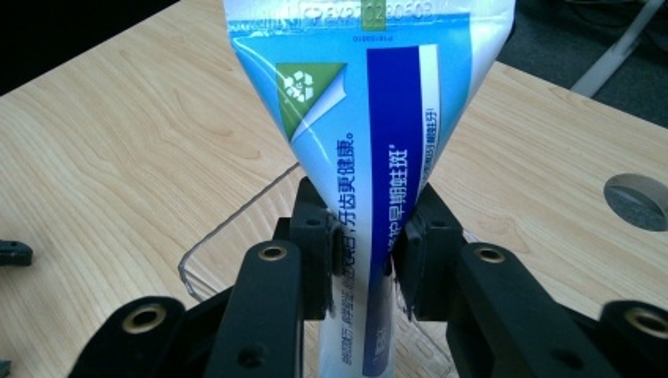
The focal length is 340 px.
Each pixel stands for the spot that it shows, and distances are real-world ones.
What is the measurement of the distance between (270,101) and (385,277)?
5.3cm

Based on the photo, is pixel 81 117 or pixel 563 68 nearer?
pixel 81 117

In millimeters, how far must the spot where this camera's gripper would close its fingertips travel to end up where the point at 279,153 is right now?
198

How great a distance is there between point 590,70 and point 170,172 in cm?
147.9

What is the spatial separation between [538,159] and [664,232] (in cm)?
9.2

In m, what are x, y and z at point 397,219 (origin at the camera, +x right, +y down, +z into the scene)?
(0.016, 0.007, 0.084)

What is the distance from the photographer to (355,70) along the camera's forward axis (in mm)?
73

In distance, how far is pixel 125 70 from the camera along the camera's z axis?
0.38 m

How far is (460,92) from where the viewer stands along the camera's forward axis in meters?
0.08

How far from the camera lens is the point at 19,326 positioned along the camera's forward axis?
23.1 centimetres

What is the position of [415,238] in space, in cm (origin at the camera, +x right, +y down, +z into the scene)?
(1.9, 1.1, 7.9)

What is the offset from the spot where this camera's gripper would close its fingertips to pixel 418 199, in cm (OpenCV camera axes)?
(1.3, -0.6, -2.3)

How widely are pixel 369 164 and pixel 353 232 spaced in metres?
0.02

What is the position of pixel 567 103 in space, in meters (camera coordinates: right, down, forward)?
(0.214, -0.079, 0.309)

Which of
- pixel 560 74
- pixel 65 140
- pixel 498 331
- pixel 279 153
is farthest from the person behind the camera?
pixel 560 74

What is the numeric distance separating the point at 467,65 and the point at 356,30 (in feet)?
0.08

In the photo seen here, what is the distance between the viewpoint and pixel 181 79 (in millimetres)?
362

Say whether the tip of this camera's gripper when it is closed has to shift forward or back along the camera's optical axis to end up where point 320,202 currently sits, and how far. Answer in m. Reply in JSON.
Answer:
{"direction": "back", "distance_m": 0.024}

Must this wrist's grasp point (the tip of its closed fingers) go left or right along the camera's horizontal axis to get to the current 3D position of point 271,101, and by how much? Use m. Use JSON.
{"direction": "left", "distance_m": 0.023}

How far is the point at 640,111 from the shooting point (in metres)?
1.15

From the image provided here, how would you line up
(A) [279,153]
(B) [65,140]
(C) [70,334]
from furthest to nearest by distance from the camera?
(B) [65,140], (A) [279,153], (C) [70,334]

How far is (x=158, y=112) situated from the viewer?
336 millimetres

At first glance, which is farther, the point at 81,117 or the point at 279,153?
the point at 81,117

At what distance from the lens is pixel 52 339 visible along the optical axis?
0.22 m

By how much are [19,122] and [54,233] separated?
0.16 metres

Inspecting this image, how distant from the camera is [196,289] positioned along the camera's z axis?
0.774ft

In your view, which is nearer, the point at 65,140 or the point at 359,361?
the point at 359,361
